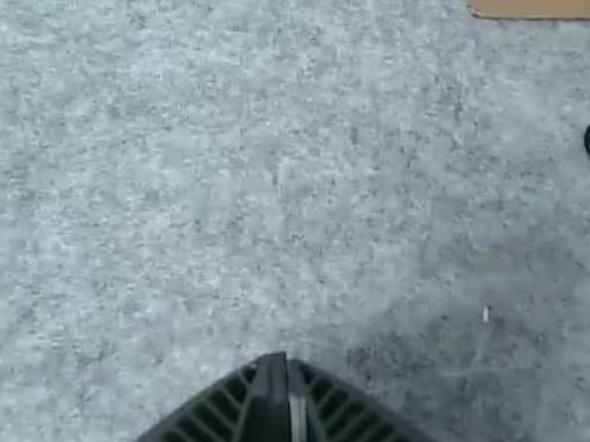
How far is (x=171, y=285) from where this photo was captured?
0.609 feet

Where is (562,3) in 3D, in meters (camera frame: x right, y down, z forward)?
(0.087, -0.071, 0.222)

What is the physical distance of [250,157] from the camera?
0.205 metres

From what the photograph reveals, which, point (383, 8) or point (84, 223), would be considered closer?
point (84, 223)

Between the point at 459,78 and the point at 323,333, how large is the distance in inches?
3.79

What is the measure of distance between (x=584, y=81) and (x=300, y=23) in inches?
3.71

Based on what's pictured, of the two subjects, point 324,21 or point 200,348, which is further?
point 324,21

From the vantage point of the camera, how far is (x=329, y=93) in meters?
0.215

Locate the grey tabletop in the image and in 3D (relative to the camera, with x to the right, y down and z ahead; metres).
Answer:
(78, 124), at (-0.066, -0.029, 0.212)

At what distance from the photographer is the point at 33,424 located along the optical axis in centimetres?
16.9

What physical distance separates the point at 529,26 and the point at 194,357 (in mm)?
154

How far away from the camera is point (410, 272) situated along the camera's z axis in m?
0.185

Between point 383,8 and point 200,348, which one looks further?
point 383,8

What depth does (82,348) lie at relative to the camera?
0.584 feet

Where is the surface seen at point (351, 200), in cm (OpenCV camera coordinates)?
(1.7, -0.6, 19.6)

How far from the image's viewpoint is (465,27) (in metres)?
0.227

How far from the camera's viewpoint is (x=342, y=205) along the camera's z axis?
0.642ft

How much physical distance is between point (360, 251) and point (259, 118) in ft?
0.179
